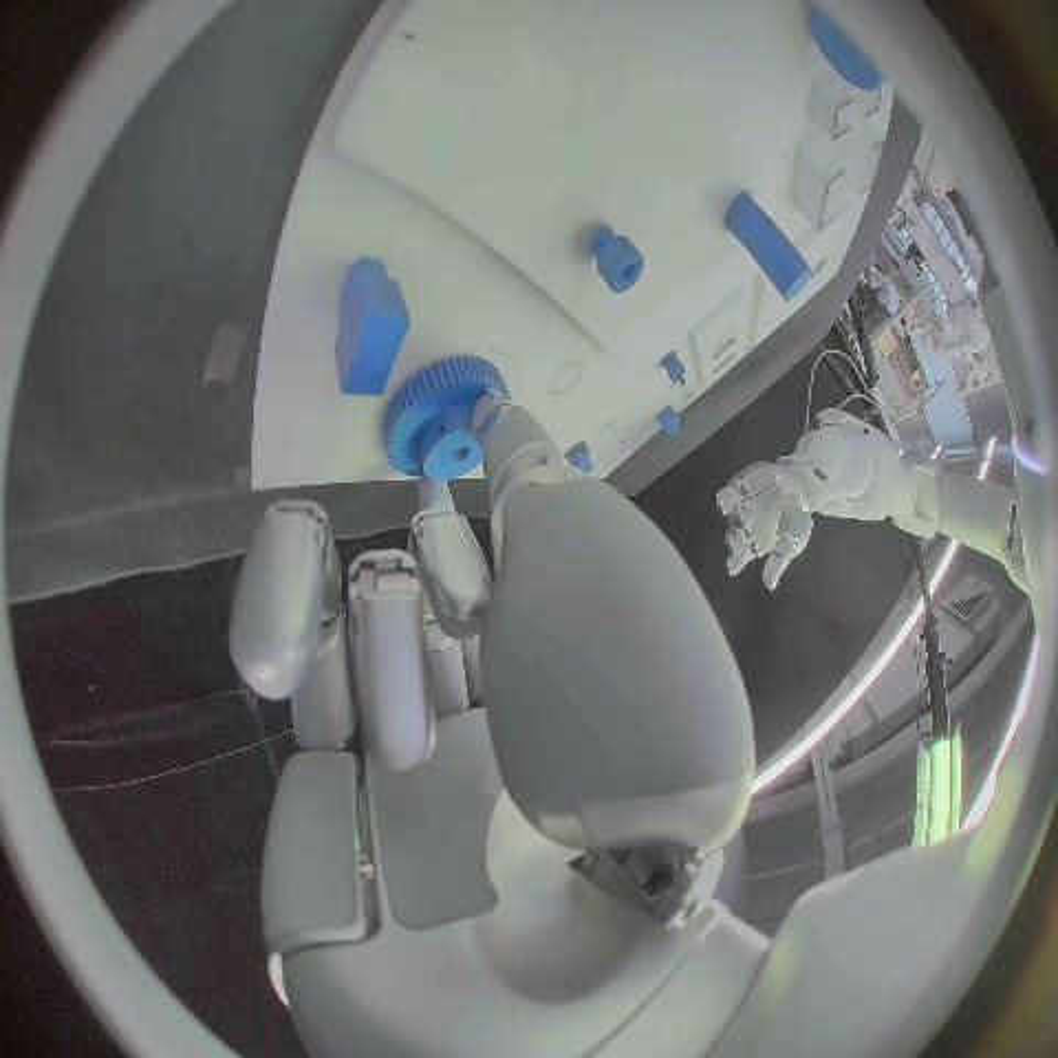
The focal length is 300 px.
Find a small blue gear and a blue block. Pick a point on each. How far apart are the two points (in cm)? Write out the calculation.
Small blue gear: pixel (428, 430), depth ≈ 12.0 cm
Blue block: pixel (373, 318), depth ≈ 5.4 cm
Gap in the image plane ≈ 0.7 cm
Depth gap = 12.0 - 5.4 = 6.6 cm
Straight-line distance = √(gap in the image plane² + depth gap²) = √(0.7² + 6.6²) = 6.6 cm
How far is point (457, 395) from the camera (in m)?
0.117
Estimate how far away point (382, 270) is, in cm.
6.3
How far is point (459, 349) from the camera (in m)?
0.111
